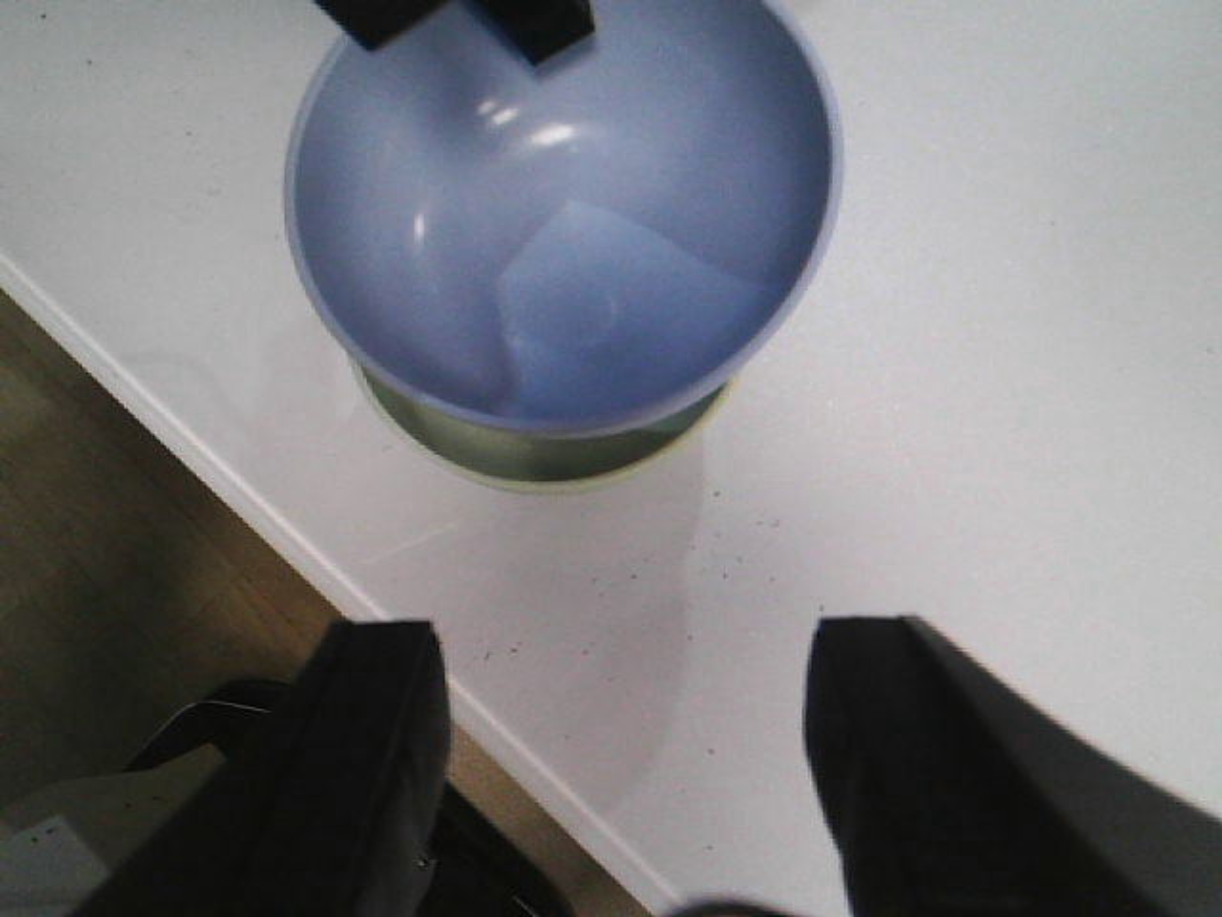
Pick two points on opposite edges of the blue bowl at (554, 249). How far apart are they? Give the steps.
Real size ≈ 15.0 cm
Edges: (289, 218), (829, 218)
Apparent size = 829 − 289 = 540 px
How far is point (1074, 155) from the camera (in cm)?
38.7
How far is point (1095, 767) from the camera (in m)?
0.080
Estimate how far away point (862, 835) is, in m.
0.094
